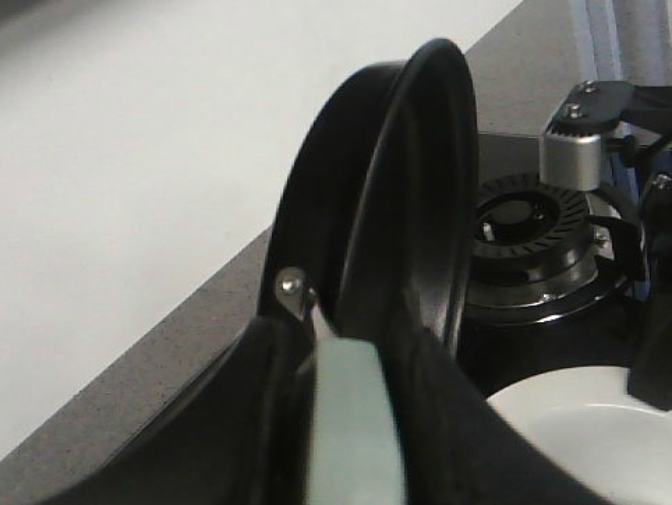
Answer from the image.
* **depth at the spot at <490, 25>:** 92.1 cm
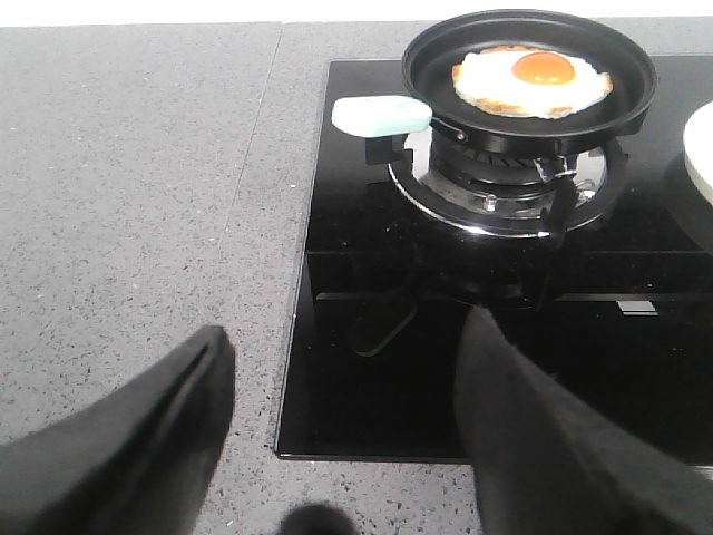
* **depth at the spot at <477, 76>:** 38.9 cm
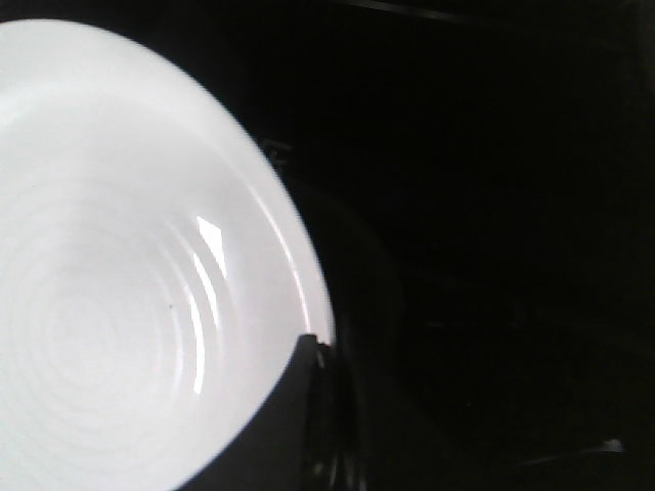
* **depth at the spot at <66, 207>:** 13.6 cm
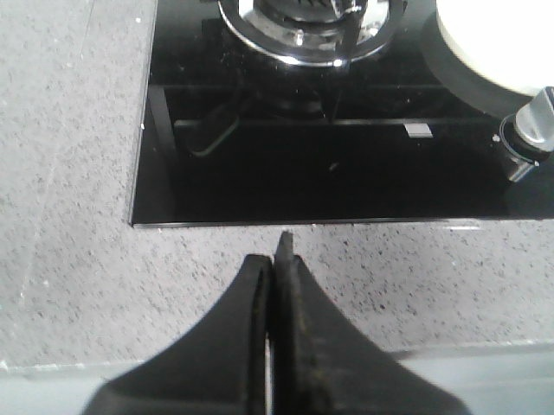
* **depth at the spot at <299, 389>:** 6.9 cm
